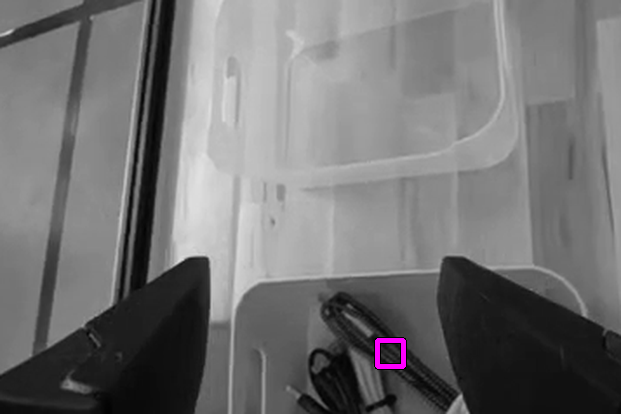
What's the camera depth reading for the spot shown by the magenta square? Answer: Its depth is about 0.343 meters.
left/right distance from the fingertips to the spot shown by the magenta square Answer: For the spot shown by the magenta square: 0.053 meters to the right.
